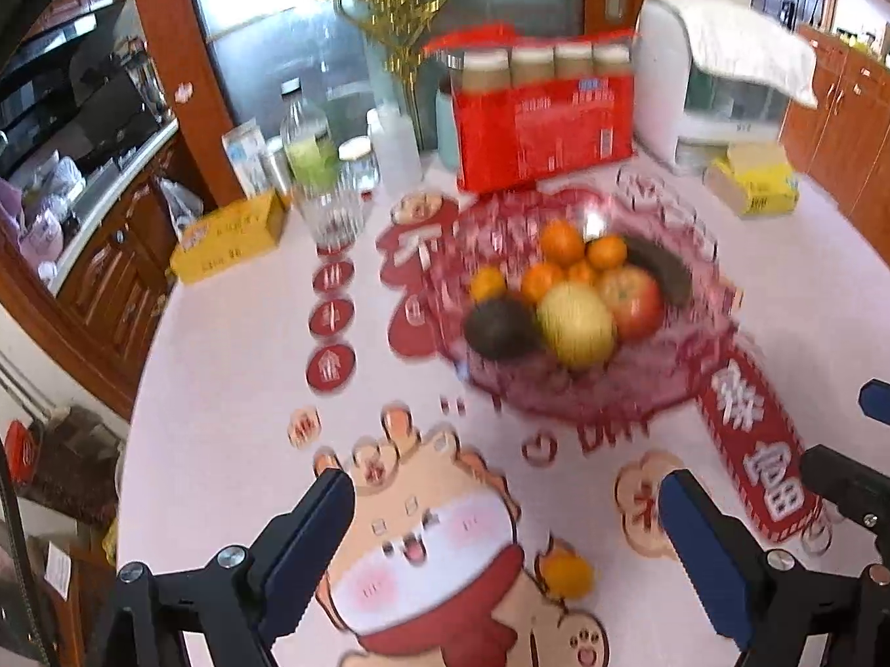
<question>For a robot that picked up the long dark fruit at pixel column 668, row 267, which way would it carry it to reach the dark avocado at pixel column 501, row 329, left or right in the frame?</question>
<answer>left</answer>
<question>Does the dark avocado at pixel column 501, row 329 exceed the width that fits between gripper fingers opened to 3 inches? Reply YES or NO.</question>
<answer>NO</answer>
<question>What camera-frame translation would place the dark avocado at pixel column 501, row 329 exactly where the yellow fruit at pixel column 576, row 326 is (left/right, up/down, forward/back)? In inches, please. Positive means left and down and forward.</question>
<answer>[-2.3, -0.2, +0.7]</answer>
